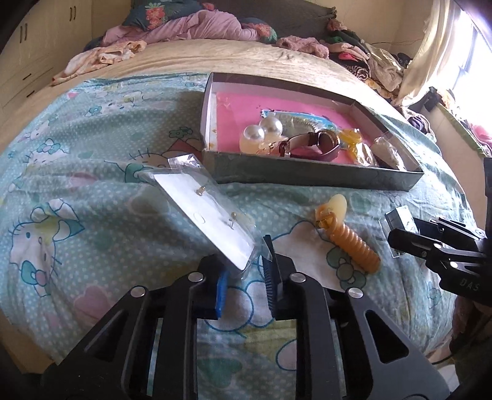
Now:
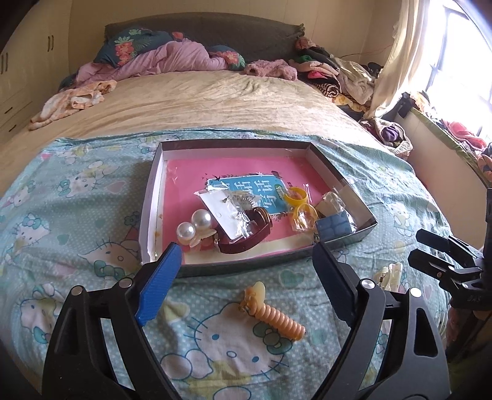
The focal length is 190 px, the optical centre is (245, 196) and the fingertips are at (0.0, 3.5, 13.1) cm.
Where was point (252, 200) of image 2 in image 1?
[315, 126]
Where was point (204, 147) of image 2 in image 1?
[255, 83]
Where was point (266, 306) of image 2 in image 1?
[345, 225]
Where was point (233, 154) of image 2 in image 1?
[284, 95]
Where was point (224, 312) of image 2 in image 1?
[294, 233]
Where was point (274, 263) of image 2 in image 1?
[344, 184]
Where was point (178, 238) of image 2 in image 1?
[243, 141]
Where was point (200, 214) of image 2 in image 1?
[270, 121]
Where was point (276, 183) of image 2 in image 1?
[329, 124]
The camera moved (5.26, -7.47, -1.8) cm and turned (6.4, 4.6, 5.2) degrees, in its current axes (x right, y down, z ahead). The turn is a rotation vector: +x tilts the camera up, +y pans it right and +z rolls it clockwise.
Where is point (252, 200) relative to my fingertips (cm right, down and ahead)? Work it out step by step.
In image 1: (315, 126)
Lens distortion: too large to triangulate
Estimated depth ≈ 24.4 cm
Right of the camera = (x - centre x) · depth / focal length = (252 - 245) · 24.4 / 190 = 0.9 cm
Down from the camera = (y - centre y) · depth / focal length = (200 - 196) · 24.4 / 190 = 0.5 cm
Offset = (right, down, depth) - fingertips = (0.9, 0.5, 24.4) - (0.0, 3.5, 13.1) = (0.9, -3.0, 11.3) cm
Would the fingertips close on that exact spot? no
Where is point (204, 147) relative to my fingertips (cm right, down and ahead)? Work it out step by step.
In image 1: (255, 83)
Lens distortion: too large to triangulate
Estimated depth ≈ 32.7 cm
Right of the camera ≈ -7.5 cm
Down from the camera ≈ -8.8 cm
Offset = (right, down, depth) - fingertips = (-7.5, -8.8, 32.7) - (0.0, 3.5, 13.1) = (-7.5, -12.3, 19.6) cm
Would the fingertips close on that exact spot? no
